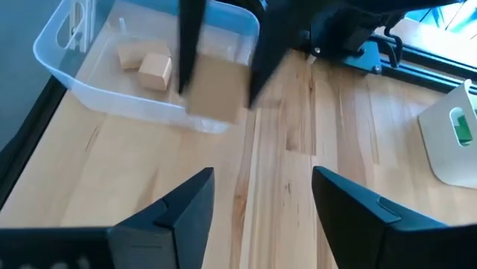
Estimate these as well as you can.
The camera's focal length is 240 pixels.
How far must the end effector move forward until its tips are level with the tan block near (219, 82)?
1.0 inches in the pointing direction.
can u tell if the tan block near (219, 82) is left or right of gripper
Left for the tan block near (219, 82).
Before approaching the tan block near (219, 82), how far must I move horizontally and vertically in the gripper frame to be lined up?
It's 0.9 inches to the left and 1.5 inches up in the gripper's frame.
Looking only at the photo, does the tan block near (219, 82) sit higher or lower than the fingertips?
The tan block near (219, 82) is higher in the photo.
